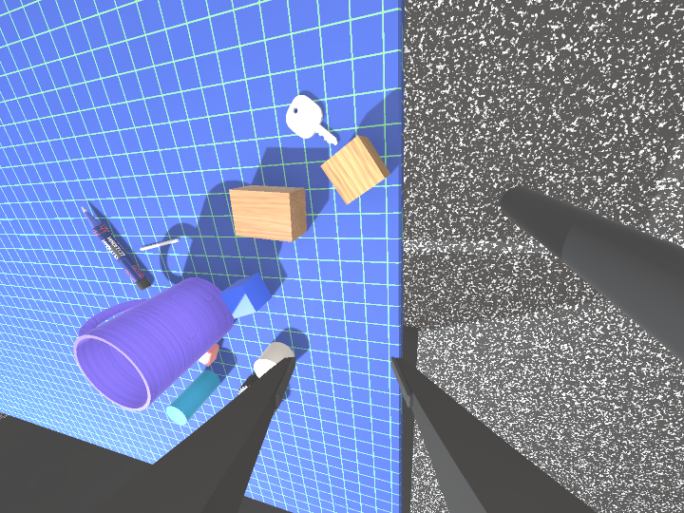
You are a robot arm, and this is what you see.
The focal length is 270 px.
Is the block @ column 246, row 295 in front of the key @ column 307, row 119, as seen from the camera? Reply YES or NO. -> NO
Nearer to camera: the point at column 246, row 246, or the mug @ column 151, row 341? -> Pretty sure it's the mug @ column 151, row 341.
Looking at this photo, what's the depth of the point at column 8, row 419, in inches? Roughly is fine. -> Close to 30 inches.
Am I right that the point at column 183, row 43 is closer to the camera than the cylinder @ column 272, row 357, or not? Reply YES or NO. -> YES
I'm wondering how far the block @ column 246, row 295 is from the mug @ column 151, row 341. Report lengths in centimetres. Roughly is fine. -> 8 centimetres
